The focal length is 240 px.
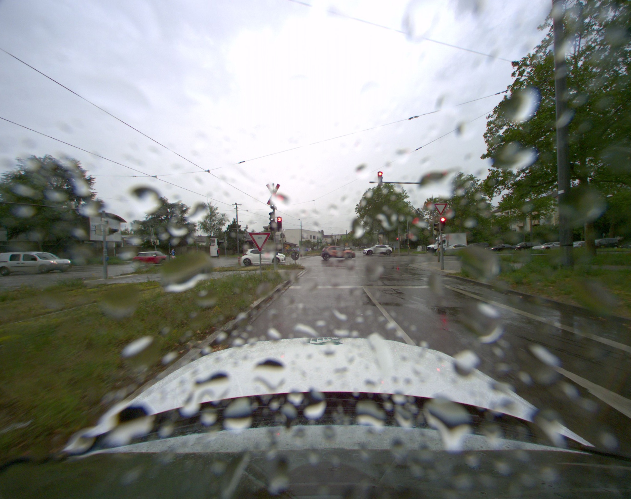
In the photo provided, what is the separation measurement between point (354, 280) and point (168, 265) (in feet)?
45.4

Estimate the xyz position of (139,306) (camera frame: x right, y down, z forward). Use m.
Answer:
(-3.86, 1.22, 5.05)

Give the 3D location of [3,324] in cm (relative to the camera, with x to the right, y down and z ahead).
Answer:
(-677, 160, 504)

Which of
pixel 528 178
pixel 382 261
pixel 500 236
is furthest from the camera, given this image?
pixel 500 236

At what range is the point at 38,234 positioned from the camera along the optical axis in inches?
1563

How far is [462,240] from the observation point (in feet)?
111

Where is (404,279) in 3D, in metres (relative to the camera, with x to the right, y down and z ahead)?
(3.86, 1.41, 10.77)

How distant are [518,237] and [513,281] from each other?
213 feet

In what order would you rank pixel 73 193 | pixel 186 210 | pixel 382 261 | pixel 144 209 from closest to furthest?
pixel 382 261 < pixel 73 193 < pixel 144 209 < pixel 186 210

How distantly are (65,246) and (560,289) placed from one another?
6659cm

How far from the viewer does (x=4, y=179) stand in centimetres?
3741

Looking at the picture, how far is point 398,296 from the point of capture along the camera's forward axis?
7166mm

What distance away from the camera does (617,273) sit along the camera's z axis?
289 inches

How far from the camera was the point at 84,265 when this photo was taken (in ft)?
91.5

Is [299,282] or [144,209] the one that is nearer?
[299,282]

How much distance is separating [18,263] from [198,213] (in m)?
36.9

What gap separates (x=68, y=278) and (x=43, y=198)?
127 feet

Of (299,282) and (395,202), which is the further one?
(395,202)

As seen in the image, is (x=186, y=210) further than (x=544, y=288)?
Yes

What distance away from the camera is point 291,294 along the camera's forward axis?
8.89m

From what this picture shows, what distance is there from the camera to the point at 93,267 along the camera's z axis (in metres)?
28.3

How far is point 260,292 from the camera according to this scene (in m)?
7.12

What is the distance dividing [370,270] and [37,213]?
50.9 m
